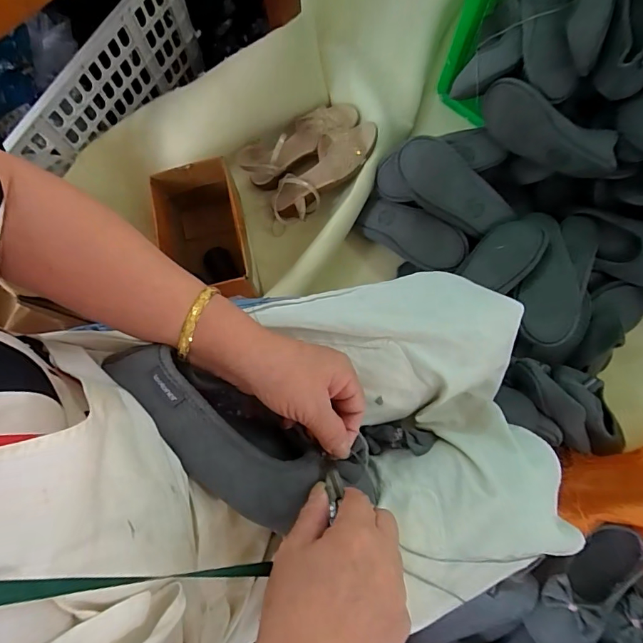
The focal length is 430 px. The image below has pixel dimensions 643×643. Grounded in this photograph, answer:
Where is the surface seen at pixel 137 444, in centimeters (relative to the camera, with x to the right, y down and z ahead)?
(-12.0, 8.0, 27.7)

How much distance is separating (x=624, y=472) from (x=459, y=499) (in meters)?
0.48

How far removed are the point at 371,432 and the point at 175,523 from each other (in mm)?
215

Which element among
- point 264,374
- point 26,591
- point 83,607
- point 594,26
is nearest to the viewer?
point 26,591

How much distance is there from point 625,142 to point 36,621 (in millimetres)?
916

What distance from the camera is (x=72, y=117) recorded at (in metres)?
0.71

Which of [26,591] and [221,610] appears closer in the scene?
[26,591]

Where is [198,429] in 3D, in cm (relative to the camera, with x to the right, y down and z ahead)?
(-9.1, 8.0, 31.6)

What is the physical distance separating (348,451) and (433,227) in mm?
542

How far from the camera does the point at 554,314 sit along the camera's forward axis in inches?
26.85

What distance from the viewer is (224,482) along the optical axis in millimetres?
323

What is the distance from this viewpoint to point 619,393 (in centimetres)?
80.8

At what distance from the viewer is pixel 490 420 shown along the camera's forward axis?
436 mm

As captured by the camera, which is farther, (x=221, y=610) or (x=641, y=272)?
(x=641, y=272)

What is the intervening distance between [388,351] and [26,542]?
0.28 m

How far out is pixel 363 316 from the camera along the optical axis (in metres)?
0.39

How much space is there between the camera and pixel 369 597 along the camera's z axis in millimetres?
244

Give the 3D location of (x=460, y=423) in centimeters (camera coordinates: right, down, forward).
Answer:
(14.6, 10.7, 45.0)

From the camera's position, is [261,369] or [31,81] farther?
[31,81]

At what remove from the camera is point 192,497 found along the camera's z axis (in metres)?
0.32

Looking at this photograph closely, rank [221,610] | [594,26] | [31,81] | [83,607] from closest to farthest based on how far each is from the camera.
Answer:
[83,607] → [221,610] → [594,26] → [31,81]

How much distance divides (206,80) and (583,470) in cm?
91.2

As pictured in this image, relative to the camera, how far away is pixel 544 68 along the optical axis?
0.67 m
